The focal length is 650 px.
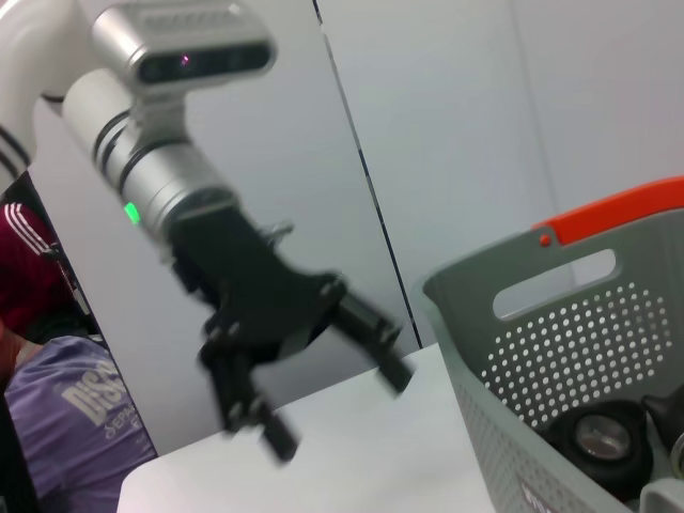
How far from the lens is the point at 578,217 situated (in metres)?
0.53

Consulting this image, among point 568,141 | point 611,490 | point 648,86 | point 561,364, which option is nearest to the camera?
point 611,490

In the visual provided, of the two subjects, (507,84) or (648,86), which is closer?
(648,86)

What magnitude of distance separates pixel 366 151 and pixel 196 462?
1.389ft

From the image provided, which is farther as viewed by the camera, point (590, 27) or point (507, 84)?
point (507, 84)

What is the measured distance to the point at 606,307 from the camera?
54.6 cm

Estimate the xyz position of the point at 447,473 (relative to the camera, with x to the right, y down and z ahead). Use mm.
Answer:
(87, 189, 577)

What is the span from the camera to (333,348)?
88.4 centimetres

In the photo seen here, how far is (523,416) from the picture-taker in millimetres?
546

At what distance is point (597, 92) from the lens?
2.307 feet

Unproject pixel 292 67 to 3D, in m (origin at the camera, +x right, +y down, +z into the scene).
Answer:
(-0.067, -0.231, 0.779)

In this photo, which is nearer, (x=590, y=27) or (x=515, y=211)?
(x=590, y=27)

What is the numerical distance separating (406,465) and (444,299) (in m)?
0.19

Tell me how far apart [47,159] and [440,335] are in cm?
55.4

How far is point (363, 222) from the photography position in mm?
843

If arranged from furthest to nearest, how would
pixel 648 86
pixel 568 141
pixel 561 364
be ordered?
pixel 568 141, pixel 648 86, pixel 561 364

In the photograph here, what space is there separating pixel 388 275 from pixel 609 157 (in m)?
0.31

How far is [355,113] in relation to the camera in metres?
0.80

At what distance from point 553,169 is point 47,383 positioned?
3.193 ft

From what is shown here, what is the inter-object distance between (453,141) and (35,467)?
0.93 m

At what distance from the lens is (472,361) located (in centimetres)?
52.0

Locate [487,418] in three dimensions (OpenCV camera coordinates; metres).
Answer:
(0.086, 0.098, 0.402)

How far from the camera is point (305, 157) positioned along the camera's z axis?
810 millimetres
